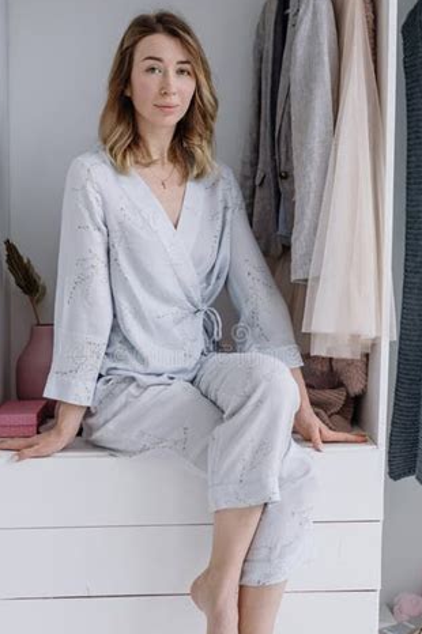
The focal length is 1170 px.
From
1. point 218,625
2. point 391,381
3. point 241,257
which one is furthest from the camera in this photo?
point 391,381

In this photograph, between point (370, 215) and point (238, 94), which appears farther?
point (238, 94)

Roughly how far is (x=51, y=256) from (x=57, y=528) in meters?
0.73

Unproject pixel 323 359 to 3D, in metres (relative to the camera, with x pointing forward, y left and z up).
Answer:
(2.55, -0.24, -0.09)

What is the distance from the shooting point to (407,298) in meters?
2.55

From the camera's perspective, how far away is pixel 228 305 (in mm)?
2764

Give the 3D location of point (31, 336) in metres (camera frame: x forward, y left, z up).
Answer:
(2.60, 0.40, -0.04)

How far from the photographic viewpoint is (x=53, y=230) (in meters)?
2.74

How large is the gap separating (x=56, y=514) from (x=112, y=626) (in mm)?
254

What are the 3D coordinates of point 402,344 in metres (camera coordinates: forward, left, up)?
(2.55, -0.42, -0.06)

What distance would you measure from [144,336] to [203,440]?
276 mm

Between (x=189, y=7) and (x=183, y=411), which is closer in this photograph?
(x=183, y=411)

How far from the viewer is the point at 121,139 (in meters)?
2.39

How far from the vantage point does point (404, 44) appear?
2.56 metres

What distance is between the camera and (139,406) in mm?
2289

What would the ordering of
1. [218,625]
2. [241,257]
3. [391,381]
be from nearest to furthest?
[218,625], [241,257], [391,381]

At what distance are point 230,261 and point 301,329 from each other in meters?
0.22

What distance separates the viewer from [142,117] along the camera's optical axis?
242cm

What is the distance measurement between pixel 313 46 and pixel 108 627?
124cm

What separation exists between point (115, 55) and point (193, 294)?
0.57 m

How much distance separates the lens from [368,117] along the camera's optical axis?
91.1 inches

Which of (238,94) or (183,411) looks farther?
(238,94)

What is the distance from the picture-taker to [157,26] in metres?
2.40
